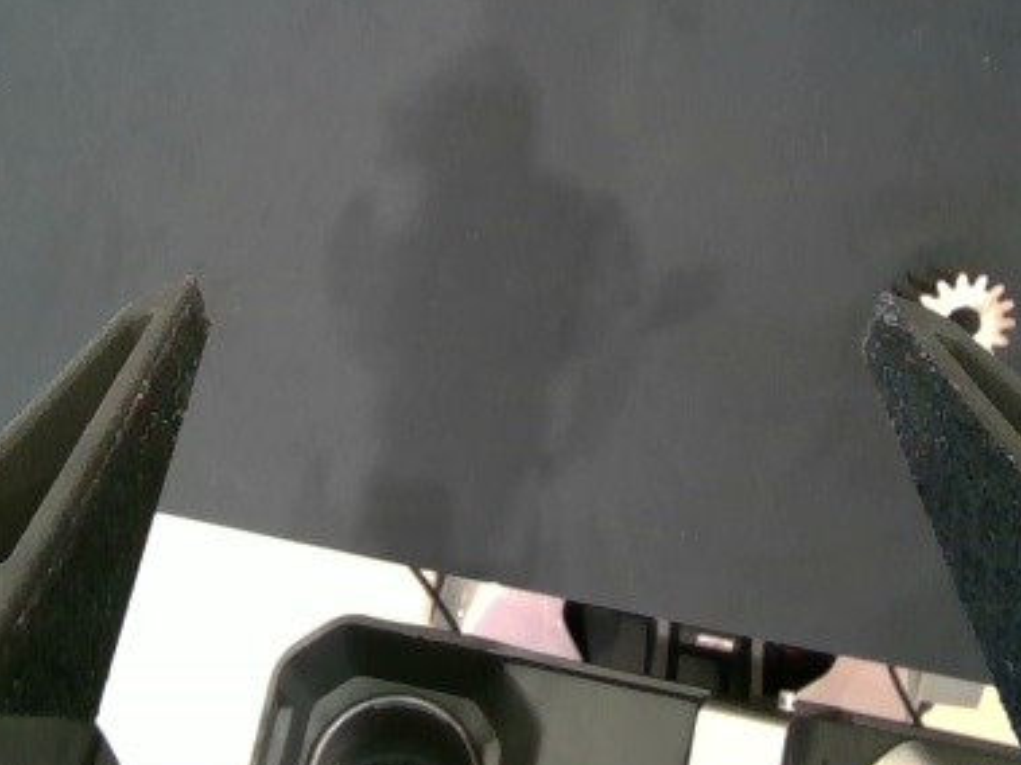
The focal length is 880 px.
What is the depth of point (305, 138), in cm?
36.3
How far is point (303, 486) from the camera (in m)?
0.409
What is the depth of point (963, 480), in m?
0.100
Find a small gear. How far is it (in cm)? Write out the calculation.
Location: (968, 297)
Edge pixels: (943, 281), (1009, 328)
Span in the image = sqrt((1009 - 943)^2 + (328 - 281)^2) = 81 px
Real span: about 3.1 cm
Distance = focal length * real span / span in the image = 880 * 3.1 / 81 = 33.7 cm
